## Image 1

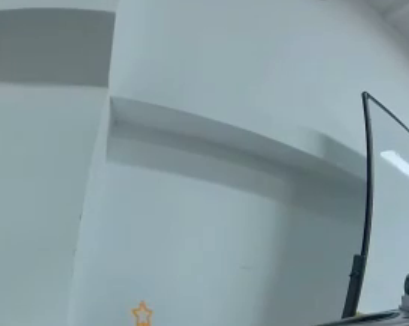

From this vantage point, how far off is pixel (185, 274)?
Roughly 70.4 centimetres.
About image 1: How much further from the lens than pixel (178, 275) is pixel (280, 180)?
I'd say 24.8 centimetres.
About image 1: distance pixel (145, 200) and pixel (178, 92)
35.7 centimetres or so.
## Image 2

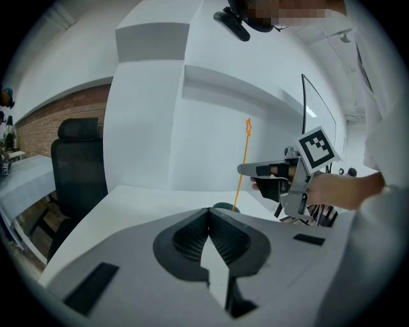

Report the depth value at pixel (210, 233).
Roughly 9.5 centimetres.
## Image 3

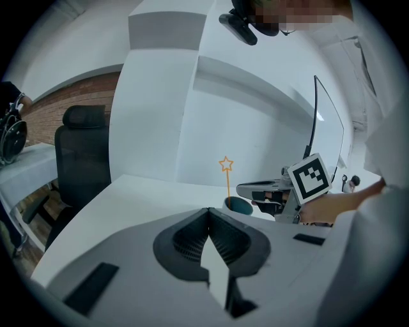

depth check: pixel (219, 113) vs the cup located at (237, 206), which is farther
My answer is pixel (219, 113).
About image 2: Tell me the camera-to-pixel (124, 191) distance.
Roughly 38.6 centimetres.
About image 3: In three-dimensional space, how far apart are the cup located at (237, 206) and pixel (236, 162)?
Estimated: 52.2 centimetres.
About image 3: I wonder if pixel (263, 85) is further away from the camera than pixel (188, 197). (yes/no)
yes
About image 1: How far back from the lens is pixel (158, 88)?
Roughly 70.2 centimetres from the viewpoint.
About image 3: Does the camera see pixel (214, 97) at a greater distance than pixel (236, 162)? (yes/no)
no
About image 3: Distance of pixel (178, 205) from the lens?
That's 34.0 centimetres.
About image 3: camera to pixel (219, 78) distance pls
That's 53.9 centimetres.
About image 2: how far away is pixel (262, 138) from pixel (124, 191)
Straight line: 103.6 centimetres.
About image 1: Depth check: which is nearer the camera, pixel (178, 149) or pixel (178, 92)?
Pixel (178, 92), by the look of it.
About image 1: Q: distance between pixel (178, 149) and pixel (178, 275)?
The distance is about 44.6 centimetres.
